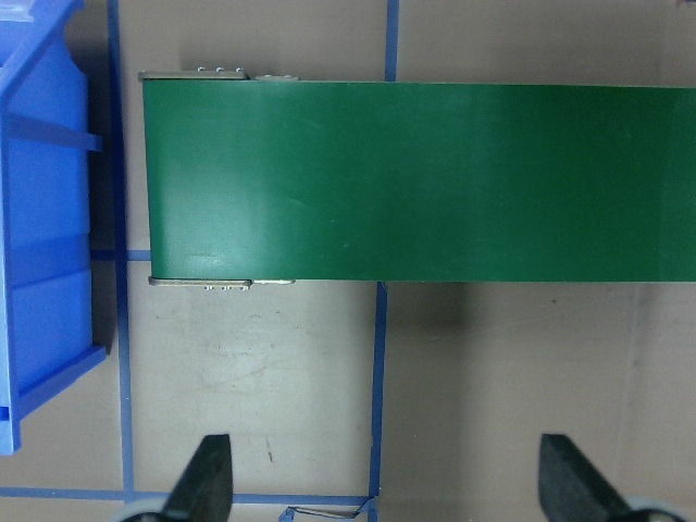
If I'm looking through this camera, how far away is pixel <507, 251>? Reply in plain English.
It's about 39.3 cm away.
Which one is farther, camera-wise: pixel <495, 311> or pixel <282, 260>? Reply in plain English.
That would be pixel <495, 311>.
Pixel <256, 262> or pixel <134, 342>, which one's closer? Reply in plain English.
Should be pixel <256, 262>.
